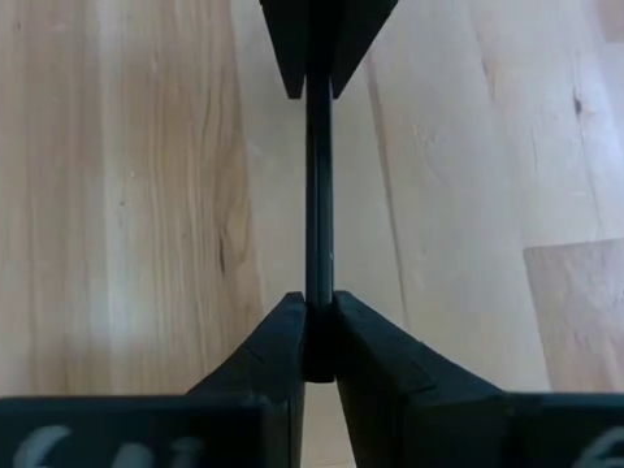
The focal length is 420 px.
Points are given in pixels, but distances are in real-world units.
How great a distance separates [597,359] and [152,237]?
143 mm

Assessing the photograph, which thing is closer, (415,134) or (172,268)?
(172,268)

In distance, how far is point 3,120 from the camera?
4.64 inches

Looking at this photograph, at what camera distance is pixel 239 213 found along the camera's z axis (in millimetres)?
127

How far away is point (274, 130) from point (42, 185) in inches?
2.82

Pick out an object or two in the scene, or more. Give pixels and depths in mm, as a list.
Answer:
- thin black pen (320, 195): 103 mm

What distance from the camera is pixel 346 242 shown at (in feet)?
0.431

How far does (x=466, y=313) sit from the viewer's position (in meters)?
0.134

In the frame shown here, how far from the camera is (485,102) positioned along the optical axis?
0.492 feet

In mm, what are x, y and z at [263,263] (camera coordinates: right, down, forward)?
(-15, 9, 125)

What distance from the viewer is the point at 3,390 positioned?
0.105m

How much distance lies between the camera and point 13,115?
11.9cm

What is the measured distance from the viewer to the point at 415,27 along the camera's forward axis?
150 millimetres

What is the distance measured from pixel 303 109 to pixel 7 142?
0.297 ft

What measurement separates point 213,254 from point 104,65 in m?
0.069

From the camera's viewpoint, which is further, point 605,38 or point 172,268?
point 605,38

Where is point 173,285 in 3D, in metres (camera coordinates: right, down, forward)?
(-0.040, 0.015, 0.119)

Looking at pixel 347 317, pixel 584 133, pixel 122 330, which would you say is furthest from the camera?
pixel 584 133
